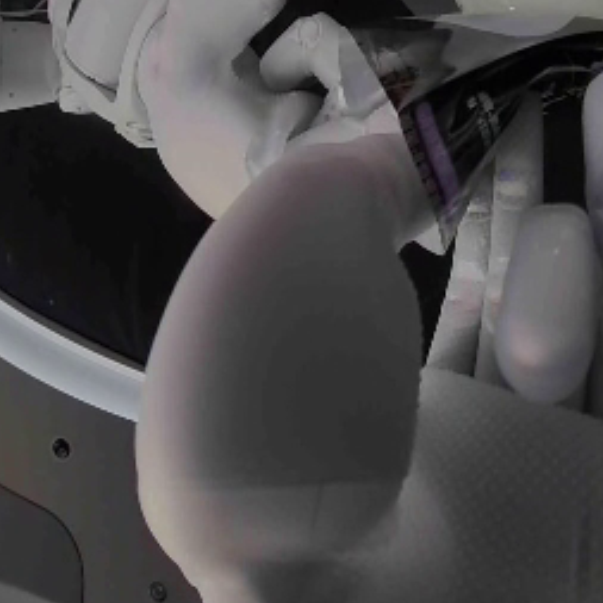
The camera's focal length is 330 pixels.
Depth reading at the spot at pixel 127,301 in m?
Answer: 1.32
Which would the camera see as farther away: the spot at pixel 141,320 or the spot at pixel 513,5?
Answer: spot at pixel 141,320
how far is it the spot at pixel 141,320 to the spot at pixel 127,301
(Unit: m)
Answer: 0.10
